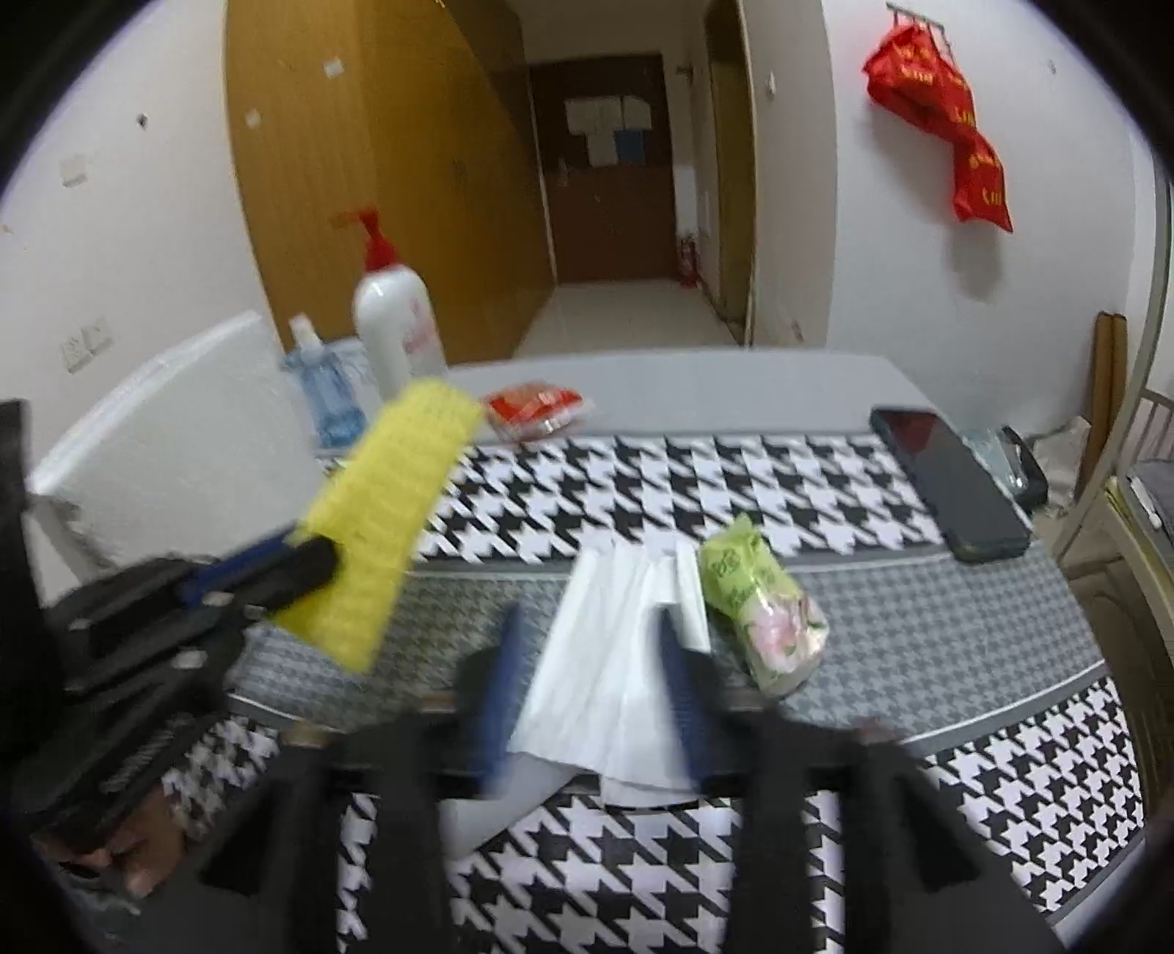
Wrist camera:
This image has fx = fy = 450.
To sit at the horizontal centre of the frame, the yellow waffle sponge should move right.
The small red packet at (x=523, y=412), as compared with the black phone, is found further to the left in the image.
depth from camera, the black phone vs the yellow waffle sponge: farther
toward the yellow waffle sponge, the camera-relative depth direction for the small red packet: closer
